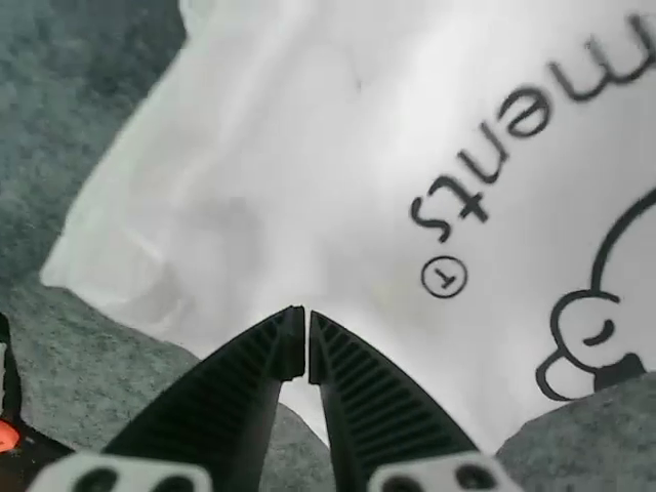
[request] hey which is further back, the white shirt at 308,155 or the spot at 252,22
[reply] white shirt at 308,155
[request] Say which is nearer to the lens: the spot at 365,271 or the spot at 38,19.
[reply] spot at 38,19
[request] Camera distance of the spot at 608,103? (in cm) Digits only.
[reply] 12.9
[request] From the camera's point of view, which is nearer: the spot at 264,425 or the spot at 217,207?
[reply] spot at 264,425
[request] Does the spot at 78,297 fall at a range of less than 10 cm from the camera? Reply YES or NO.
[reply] NO
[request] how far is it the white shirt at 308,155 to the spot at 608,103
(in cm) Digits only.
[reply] 8.6
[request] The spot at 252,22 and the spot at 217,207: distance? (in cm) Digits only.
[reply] 5.8
